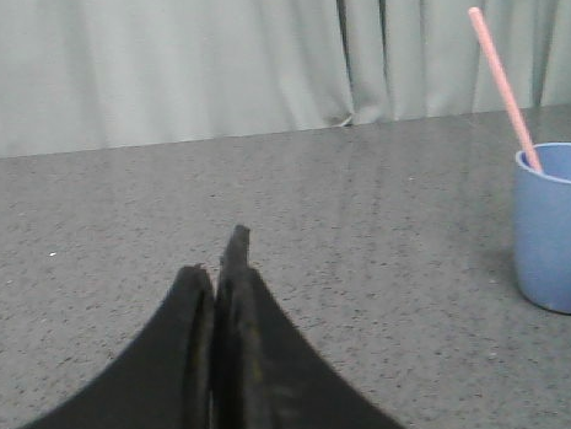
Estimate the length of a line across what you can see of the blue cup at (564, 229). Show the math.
Actual span ~ 12.0 cm
Edges: (564, 143), (564, 312)
Span in pixels = 312 - 143 = 169 px
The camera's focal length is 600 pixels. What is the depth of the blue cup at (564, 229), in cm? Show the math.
Distance from the camera = focal length * actual span / span in pixels = 600 * 12.0 / 169 = 42.6 cm
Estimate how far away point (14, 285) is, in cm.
49.9
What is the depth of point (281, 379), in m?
0.078
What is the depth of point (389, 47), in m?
0.819
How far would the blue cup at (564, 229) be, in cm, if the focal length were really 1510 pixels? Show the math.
Distance from the camera = focal length * actual span / span in pixels = 1510 * 12.0 / 169 = 107.2 cm
